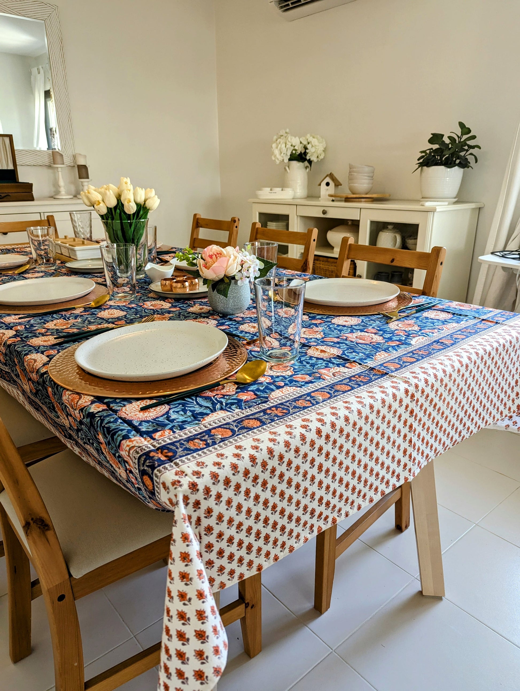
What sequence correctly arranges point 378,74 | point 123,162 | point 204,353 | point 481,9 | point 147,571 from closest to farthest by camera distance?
point 204,353 < point 147,571 < point 481,9 < point 378,74 < point 123,162

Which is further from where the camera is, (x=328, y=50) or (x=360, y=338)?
(x=328, y=50)

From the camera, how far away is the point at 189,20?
3.75 m

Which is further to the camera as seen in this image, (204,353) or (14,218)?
(14,218)

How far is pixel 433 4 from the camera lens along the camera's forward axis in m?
2.54

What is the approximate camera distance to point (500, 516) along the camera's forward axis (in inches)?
61.3

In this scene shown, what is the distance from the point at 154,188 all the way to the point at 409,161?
204 cm

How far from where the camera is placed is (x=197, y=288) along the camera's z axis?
1.42 meters

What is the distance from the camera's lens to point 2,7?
9.84 feet

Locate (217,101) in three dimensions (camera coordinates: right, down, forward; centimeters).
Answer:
(-36, -206, 404)

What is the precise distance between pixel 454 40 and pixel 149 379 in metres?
2.64

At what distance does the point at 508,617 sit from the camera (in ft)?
3.96

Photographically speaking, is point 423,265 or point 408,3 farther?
point 408,3

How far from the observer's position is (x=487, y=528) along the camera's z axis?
1.50 meters

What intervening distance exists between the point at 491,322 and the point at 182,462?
2.78ft

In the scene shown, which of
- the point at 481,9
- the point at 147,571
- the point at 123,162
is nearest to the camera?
the point at 147,571

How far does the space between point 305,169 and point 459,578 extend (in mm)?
2686

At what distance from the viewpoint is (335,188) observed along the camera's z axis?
3.28m

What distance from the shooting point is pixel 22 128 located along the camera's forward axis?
3197 mm

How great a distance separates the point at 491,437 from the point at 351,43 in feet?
8.16

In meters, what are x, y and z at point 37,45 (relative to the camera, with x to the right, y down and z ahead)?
(-1.45, -1.95, 3.13)

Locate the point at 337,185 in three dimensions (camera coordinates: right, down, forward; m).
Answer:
(0.52, -1.07, 3.20)

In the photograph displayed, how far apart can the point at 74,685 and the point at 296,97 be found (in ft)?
11.5
